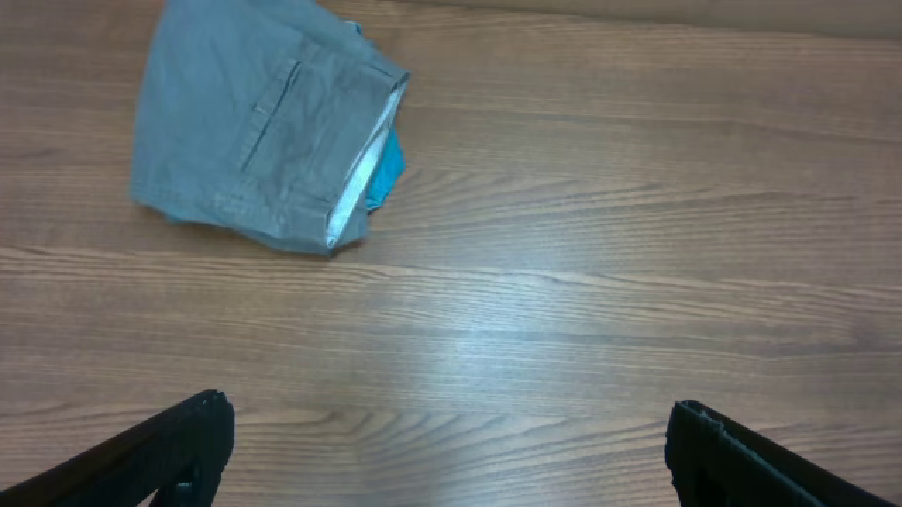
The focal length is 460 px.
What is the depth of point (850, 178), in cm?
60.4
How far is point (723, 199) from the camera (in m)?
0.582
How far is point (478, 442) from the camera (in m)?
0.484
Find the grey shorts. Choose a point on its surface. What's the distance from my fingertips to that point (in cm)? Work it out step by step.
Where the fingertips would meet: at (447, 416), depth ≈ 9.5 cm
Grey shorts: at (274, 90), depth ≈ 46.8 cm
Ahead = object depth − fingertip depth = 46.8 − 9.5 = 37.3 cm
Right of the fingertips ≈ -18.2 cm
Down from the fingertips ≈ -20.2 cm
Total distance = √(ahead² + right² + down²) = √(37.3² + (-18.2)² + (-20.2)²) = 46.2 cm
